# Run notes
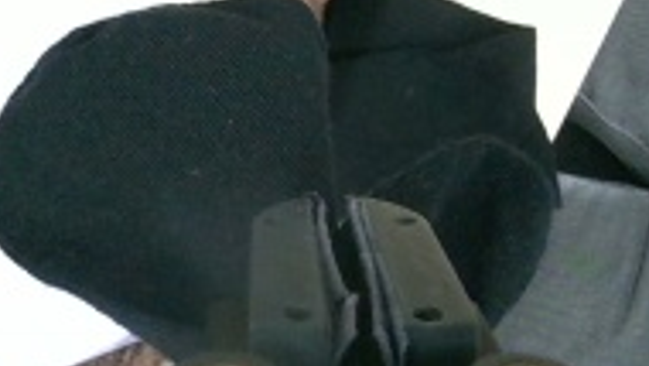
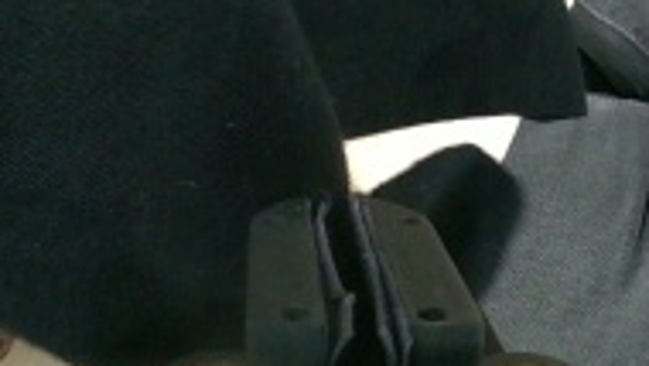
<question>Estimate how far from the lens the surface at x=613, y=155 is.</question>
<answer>About 15.1 inches.</answer>
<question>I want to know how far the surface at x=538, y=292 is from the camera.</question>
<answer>About 14.1 inches.</answer>
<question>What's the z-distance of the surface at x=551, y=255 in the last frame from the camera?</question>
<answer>About 14.2 inches.</answer>
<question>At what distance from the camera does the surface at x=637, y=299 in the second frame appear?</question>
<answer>That's 14.1 inches.</answer>
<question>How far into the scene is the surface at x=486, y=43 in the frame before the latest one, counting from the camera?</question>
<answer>Depth: 13.9 inches.</answer>
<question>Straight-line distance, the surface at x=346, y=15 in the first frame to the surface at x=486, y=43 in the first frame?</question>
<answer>Approximately 2.6 inches.</answer>
